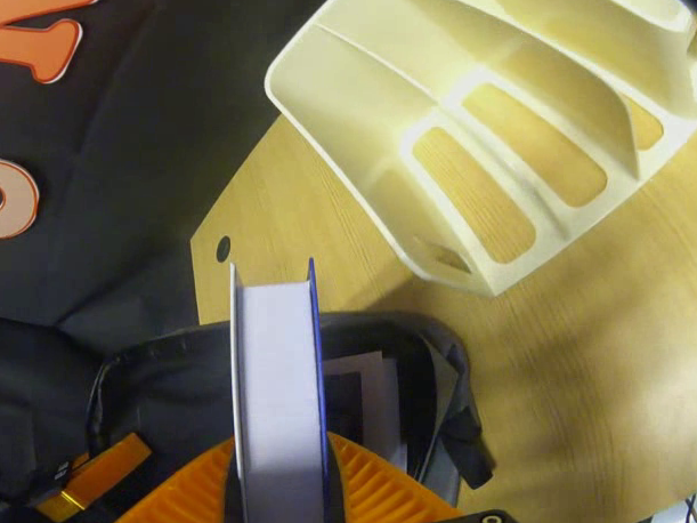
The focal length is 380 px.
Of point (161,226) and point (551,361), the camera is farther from point (161,226).
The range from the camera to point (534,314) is 29 cm.
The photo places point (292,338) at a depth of 14 cm.
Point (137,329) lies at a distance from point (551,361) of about 99 cm.
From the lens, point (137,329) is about 89 cm away.
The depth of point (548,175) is 30 cm.
